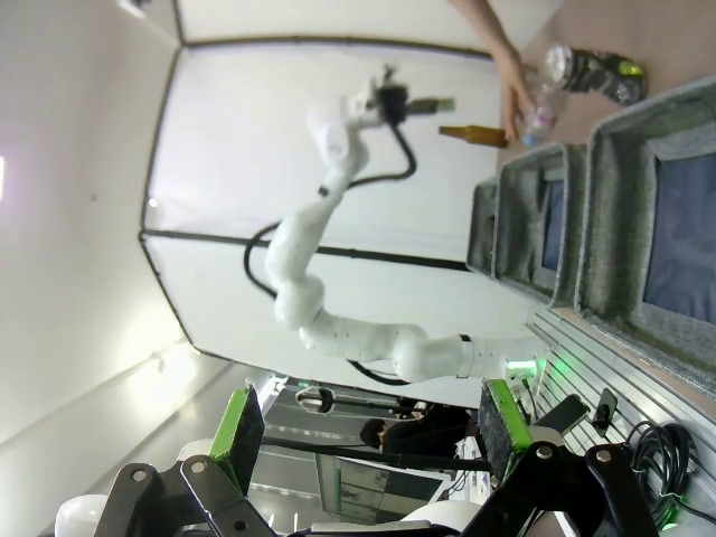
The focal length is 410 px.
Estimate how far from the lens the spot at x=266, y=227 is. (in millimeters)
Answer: Approximately 1571 millimeters
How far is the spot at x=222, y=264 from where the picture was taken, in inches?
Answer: Approximately 66.0 inches
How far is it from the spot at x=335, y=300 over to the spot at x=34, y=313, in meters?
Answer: Approximately 1.313 meters
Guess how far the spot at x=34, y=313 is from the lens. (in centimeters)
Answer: Approximately 133.5 centimeters
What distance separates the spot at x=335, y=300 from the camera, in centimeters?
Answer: Approximately 166.4 centimeters
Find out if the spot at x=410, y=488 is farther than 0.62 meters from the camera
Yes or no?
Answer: Yes
